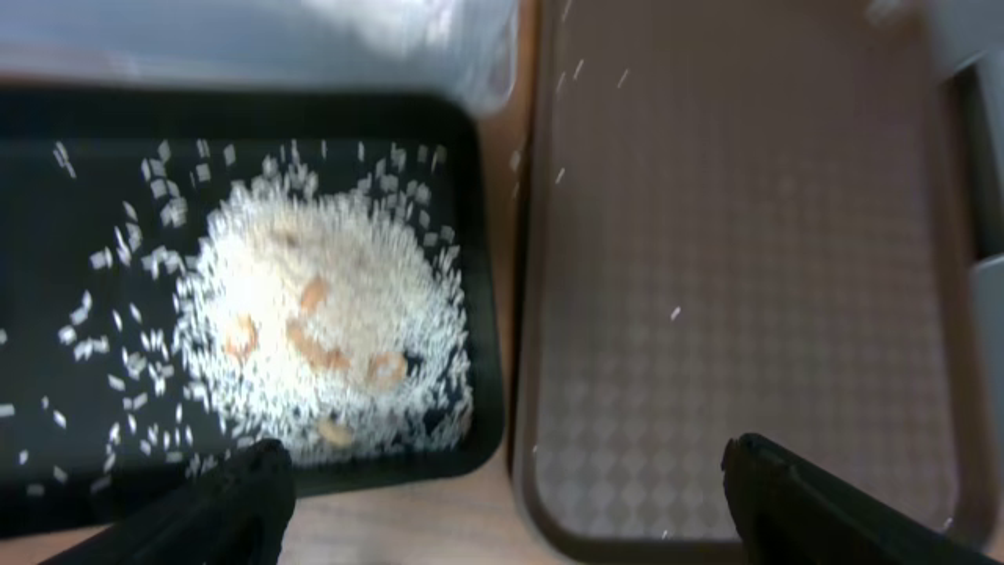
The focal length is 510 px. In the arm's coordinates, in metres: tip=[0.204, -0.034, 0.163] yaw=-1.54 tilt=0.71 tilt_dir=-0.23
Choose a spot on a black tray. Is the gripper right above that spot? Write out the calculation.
Black tray: at (68, 115)
Spot straight below the gripper: (430, 422)
Offset right in the image ~ -0.179 m
Offset up in the image ~ 0.142 m
Image right, in the arm's axes = (cos(yaw), sin(yaw)) = (cos(-1.54), sin(-1.54)) = (0.031, -1.000)
Image up, in the arm's axes = (-sin(yaw), cos(yaw)) = (1.000, 0.031)
Move = offset right * image right + offset up * image up = -0.179 * (0.031, -1.000) + 0.142 * (1.000, 0.031) = (0.136, 0.183) m
New position = tip + move = (0.204, -0.034) + (0.136, 0.183) = (0.340, 0.149) m
Distance to move = sqrt(0.136**2 + 0.183**2) = 0.228 m
Lined up (within 0.02 m)? 0.228 >= 0.02, so no
